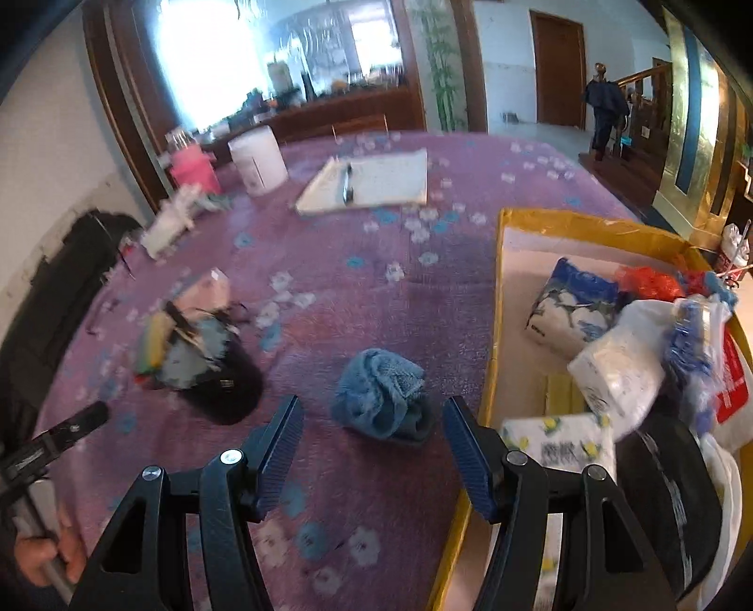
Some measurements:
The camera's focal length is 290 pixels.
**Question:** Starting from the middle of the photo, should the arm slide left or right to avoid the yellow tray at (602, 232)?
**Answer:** left

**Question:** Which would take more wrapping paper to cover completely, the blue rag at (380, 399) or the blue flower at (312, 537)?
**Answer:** the blue rag

